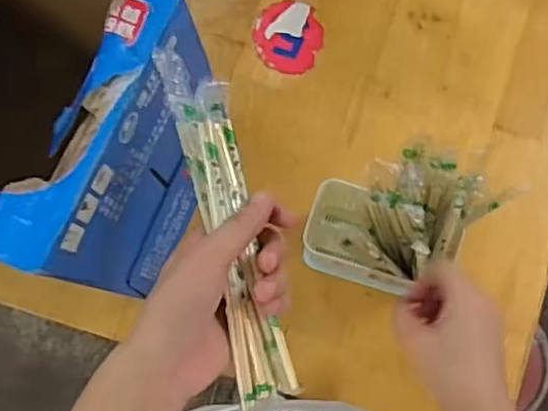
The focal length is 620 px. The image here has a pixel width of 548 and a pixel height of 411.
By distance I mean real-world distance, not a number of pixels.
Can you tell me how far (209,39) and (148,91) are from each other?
12.80 inches

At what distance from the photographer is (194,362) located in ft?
1.311

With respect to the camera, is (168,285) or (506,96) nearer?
(168,285)

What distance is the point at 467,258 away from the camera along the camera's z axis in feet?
2.305

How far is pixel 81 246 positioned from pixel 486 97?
1.645 ft

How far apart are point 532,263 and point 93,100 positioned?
497 mm

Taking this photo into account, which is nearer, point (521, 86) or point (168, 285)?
point (168, 285)

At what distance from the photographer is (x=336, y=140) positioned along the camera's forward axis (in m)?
0.736

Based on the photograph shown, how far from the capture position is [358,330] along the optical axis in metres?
0.690

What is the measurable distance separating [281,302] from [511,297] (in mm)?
375

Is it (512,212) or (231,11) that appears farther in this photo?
(231,11)

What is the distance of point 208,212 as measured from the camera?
431 millimetres

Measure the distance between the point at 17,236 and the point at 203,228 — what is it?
0.118m

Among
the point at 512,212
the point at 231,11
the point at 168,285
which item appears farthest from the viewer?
the point at 231,11

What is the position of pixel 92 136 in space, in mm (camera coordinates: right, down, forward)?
(-121, -46, 457)

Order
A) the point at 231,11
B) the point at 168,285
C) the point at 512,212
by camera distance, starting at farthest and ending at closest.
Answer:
the point at 231,11 > the point at 512,212 > the point at 168,285

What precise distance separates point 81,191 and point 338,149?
358mm

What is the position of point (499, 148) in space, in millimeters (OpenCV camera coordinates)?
(271, -69, 722)

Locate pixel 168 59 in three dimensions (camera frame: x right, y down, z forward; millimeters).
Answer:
(-68, -97, 445)

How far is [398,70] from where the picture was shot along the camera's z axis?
749 millimetres

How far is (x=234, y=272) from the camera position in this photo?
42.5cm

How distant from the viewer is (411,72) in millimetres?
745

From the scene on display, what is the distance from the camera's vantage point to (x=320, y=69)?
756 millimetres
